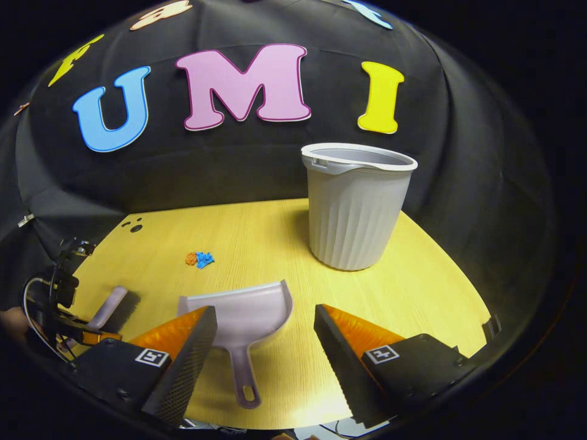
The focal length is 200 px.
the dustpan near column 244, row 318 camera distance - 28 centimeters
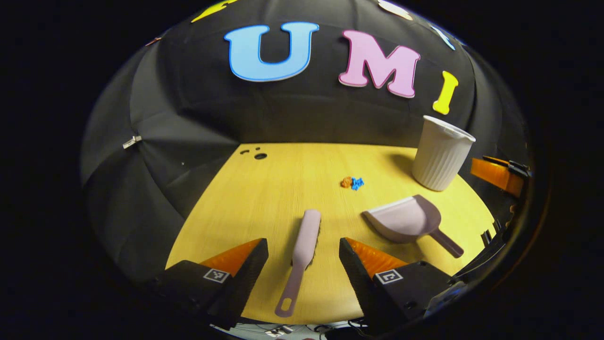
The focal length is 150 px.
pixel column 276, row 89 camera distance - 46 centimeters
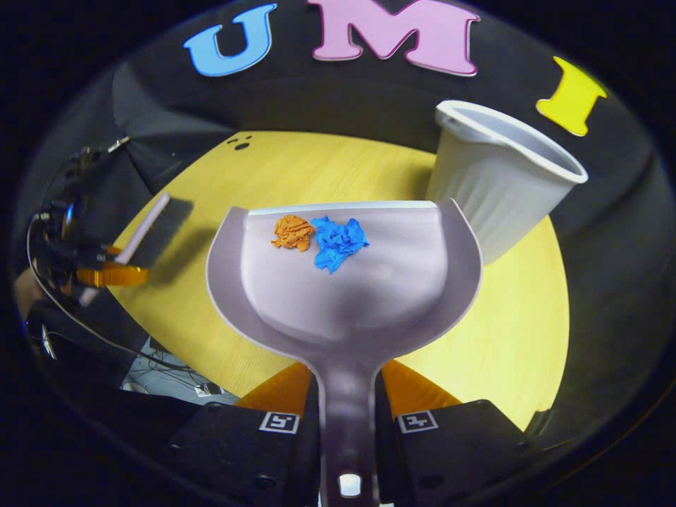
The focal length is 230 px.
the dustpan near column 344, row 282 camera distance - 17 centimeters
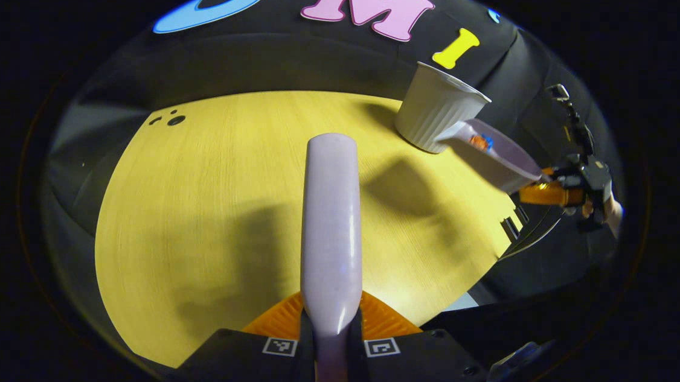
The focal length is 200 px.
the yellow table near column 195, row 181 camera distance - 25 centimeters
